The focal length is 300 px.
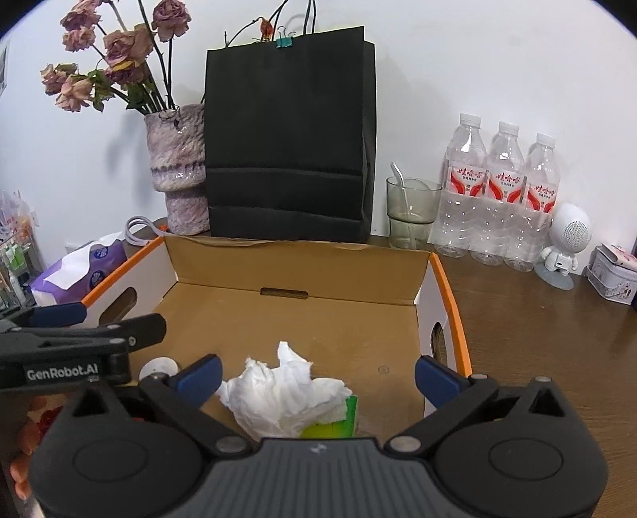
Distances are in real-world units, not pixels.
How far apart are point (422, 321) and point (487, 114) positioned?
34.2cm

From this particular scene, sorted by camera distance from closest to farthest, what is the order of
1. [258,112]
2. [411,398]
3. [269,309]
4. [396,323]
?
[411,398] < [396,323] < [269,309] < [258,112]

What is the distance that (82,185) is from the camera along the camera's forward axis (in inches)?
27.52

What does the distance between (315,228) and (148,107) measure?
394 millimetres

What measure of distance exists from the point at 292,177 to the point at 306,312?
0.192 metres

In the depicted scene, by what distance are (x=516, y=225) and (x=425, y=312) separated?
251mm

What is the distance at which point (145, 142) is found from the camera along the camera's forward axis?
55.6 centimetres

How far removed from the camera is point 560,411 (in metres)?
0.059

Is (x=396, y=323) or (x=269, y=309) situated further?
(x=269, y=309)

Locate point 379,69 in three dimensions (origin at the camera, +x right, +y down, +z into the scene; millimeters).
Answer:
(92, -337, 360)

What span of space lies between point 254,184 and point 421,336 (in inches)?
12.28

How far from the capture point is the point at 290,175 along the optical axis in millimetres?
391

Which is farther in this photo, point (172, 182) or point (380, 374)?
point (172, 182)

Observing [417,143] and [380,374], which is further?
[417,143]

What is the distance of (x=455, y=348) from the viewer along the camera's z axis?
0.187 m

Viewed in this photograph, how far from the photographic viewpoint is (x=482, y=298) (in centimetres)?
34.9

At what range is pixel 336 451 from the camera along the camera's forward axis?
5.4 cm

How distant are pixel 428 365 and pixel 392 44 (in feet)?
1.512

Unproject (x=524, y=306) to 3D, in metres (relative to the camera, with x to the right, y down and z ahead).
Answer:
(0.276, 0.026, 0.331)

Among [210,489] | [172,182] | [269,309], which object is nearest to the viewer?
[210,489]

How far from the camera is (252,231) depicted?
452mm

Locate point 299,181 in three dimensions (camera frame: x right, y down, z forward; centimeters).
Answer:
(-2.9, -14.6, 39.1)

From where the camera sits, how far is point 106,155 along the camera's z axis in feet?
1.991
